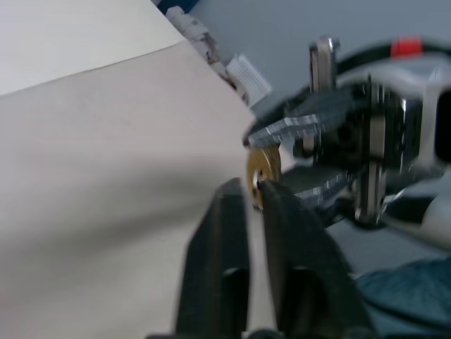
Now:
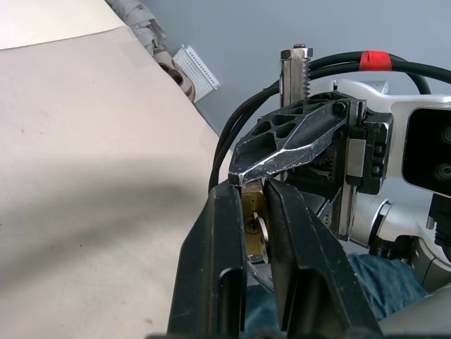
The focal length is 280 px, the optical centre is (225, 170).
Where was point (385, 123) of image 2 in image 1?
moved
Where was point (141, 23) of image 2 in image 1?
[196, 37]
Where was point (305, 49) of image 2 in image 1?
moved
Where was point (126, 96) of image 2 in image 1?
[188, 103]
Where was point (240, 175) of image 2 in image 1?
moved
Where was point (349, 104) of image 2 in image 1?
moved
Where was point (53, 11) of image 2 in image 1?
[125, 32]
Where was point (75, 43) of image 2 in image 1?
[144, 58]
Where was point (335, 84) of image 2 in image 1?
moved
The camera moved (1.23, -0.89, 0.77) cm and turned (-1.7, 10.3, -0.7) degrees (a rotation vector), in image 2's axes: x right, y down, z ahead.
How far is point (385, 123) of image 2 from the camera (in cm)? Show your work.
Match in image 1: it moved, so can't triangulate
Depth by eye ≈ 13.8 cm
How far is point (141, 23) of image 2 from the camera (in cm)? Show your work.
Match in image 1: (196, 37)
Lens distortion: small
Without the rotation = (196, 37) rotated by (1.7, -10.3, 0.7) degrees = (145, 21)
Shift in x = 145 - 141 = 4 px, too small to triangulate
Depth by eye ≈ 99.6 cm
